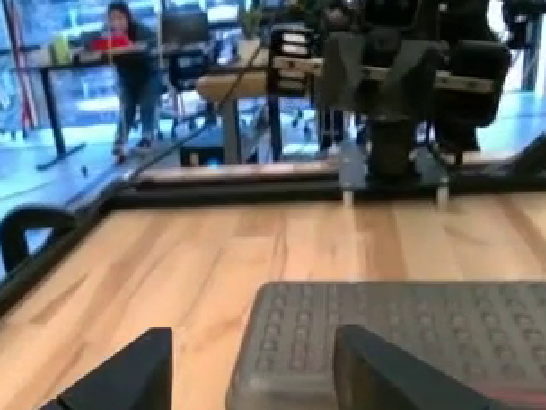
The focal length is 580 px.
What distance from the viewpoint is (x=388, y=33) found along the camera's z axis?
19.35 inches

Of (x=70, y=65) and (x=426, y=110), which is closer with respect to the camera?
(x=426, y=110)

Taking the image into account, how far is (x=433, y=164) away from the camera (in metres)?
0.746

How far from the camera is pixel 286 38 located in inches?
19.79

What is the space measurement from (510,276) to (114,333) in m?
0.335

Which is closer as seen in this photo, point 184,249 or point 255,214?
point 184,249

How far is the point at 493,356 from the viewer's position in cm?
29.8

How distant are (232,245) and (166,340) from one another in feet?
1.696

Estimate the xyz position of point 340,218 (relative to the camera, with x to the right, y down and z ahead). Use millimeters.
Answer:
(73, 16, 670)

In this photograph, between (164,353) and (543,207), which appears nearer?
(164,353)

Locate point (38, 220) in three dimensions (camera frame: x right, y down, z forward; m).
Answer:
(-0.274, 0.017, 0.653)

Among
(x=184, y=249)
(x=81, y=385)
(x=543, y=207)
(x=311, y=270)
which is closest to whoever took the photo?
(x=81, y=385)

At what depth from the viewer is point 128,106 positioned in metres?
3.964

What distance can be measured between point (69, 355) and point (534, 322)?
0.317m

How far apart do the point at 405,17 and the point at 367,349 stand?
1.448ft

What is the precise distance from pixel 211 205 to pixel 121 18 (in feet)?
12.225

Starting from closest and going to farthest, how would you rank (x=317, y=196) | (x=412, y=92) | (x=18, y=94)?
(x=412, y=92) < (x=317, y=196) < (x=18, y=94)

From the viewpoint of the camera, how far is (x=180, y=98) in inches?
147.98

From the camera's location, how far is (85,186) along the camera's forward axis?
3.456 metres

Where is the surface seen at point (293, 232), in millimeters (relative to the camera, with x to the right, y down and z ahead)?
(20, 31, 637)

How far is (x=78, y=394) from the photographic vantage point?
0.072m

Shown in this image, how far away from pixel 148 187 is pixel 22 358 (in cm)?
40.2

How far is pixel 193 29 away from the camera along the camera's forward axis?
3732mm
